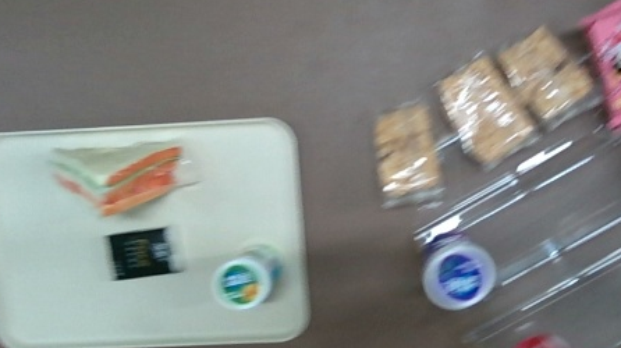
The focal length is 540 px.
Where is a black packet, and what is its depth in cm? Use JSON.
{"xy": [142, 252], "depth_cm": 61.3}
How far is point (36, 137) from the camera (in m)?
0.63
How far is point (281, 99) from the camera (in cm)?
62.2
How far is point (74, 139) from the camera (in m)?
0.63
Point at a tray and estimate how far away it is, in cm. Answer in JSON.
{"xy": [35, 293], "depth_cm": 64.6}
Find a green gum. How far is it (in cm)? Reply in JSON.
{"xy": [245, 279], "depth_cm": 55.0}
